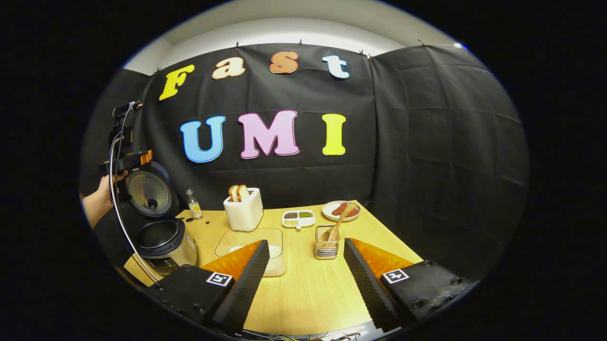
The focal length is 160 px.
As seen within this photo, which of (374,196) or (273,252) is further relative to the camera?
(374,196)

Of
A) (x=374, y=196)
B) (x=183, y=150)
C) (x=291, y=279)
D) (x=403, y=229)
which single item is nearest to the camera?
(x=291, y=279)

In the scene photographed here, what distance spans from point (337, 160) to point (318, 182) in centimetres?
21.0

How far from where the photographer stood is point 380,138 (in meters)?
1.036

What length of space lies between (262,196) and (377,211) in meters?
0.902

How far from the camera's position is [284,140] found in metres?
0.895

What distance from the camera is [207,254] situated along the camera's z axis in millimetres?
420

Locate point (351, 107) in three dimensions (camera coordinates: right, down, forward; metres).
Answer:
(0.342, -0.550, 0.975)

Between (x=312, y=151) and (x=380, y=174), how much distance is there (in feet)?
1.858

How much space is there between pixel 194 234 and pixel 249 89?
0.983m

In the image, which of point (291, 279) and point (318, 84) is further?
point (318, 84)

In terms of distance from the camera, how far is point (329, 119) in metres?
0.946

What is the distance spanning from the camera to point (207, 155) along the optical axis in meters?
0.786

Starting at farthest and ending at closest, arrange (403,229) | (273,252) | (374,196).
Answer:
1. (374,196)
2. (403,229)
3. (273,252)

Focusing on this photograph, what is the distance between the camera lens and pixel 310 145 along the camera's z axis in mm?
944

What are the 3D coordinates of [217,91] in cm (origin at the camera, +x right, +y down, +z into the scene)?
(-55.4, -59.8, 71.2)

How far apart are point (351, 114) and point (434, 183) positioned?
2.587 feet

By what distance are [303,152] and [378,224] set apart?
0.639 meters

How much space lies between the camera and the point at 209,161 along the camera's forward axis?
0.797 m

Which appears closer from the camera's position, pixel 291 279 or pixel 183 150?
pixel 291 279

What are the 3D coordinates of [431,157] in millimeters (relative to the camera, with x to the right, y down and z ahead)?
(820, -123, 719)

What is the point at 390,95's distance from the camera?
0.928 meters

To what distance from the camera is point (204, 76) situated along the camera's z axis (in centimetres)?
64.7
